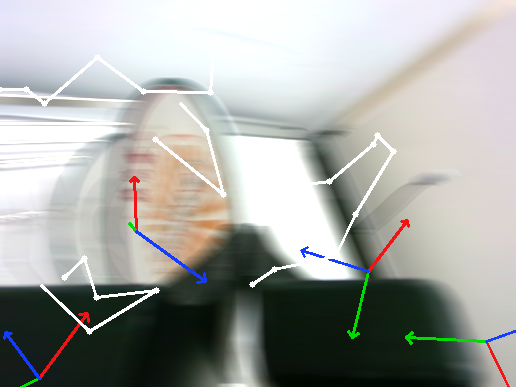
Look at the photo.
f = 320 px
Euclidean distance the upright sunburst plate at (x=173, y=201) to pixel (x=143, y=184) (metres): 0.036
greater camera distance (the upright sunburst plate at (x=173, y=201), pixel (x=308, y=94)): pixel (x=308, y=94)
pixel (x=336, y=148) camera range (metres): 0.916
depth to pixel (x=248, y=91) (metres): 0.619
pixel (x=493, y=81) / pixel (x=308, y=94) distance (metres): 0.375
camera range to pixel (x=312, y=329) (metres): 0.031
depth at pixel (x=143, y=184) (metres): 0.218
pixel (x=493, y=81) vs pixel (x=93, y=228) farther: pixel (x=493, y=81)
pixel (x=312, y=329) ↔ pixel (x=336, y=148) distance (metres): 0.922
